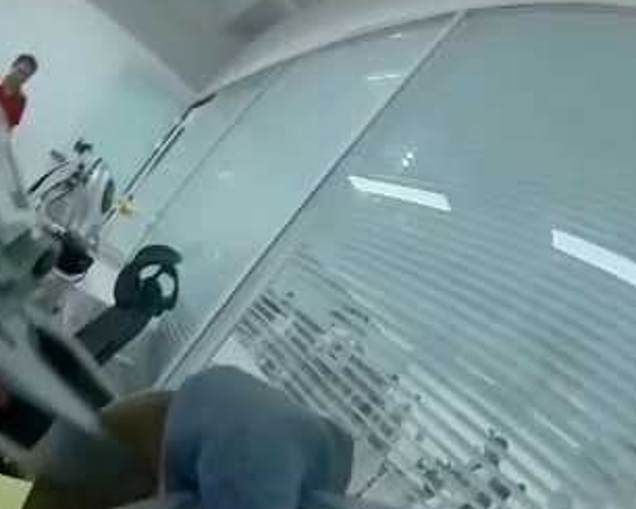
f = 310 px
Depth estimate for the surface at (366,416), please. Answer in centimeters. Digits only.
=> 42.2
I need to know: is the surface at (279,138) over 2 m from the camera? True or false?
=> false
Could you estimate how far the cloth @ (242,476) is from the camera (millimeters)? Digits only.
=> 72
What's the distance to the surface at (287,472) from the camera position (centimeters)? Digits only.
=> 7.8
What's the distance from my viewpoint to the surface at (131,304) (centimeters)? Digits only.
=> 66.1
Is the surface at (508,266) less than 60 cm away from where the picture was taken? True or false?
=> true
